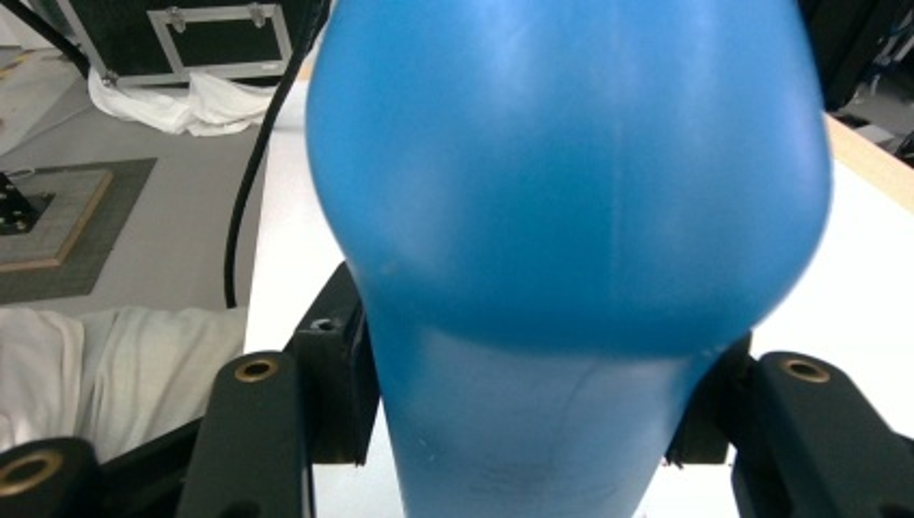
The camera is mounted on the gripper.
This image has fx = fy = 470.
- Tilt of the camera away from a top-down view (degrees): 44 degrees
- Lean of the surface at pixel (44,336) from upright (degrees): 61 degrees
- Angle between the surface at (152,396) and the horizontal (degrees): 30 degrees
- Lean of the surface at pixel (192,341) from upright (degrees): 80 degrees
